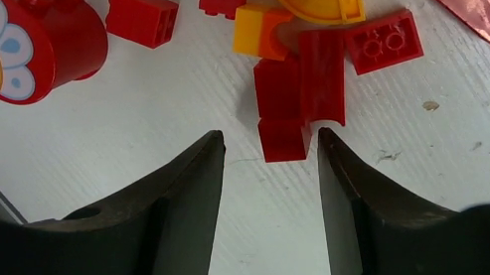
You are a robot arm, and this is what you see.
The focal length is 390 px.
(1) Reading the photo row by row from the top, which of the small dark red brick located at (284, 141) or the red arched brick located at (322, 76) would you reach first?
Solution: The red arched brick
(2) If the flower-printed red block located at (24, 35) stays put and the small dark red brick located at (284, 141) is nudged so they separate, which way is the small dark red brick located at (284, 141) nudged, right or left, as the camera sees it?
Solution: Right
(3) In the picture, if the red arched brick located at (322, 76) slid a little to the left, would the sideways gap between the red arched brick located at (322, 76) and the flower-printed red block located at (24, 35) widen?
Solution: No
